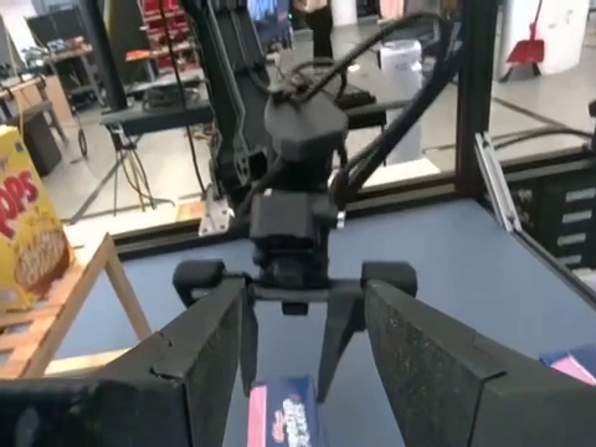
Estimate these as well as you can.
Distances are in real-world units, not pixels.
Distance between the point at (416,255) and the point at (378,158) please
~6.3 in
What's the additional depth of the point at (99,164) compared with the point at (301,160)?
~135.4 in
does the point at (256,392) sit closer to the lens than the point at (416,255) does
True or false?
true
